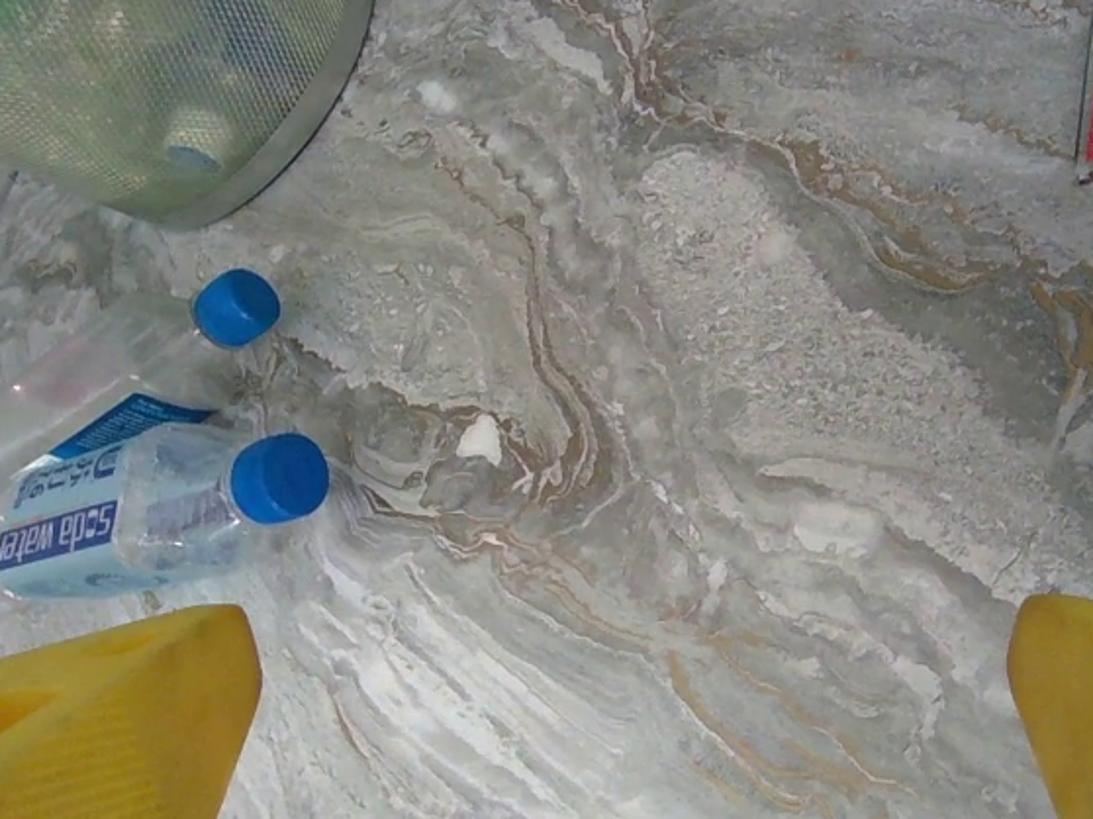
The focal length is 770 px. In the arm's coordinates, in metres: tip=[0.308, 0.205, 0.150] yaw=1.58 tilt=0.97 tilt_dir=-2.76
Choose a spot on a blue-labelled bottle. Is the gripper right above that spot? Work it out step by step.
Blue-labelled bottle: pixel (116, 514)
Where the gripper would land: (875, 668)
Error right in the image ~ -0.253 m
Error up in the image ~ 0.059 m
Image right, in the arm's axes = (cos(yaw), sin(yaw)) = (cos(1.58), sin(1.58)) = (-0.009, 1.000)
Image up, in the arm's axes = (-sin(yaw), cos(yaw)) = (-1.000, -0.009)
Move = error right * image right + error up * image up = -0.253 * (-0.009, 1.000) + 0.059 * (-1.000, -0.009) = (-0.057, -0.254) m
Target = tip + move = (0.308, 0.205) + (-0.057, -0.254) = (0.251, -0.049) m
Distance to move = sqrt((-0.057)**2 + (-0.254)**2) = 0.260 m
Lined up (within 0.02 m)? 0.260 >= 0.02, so no
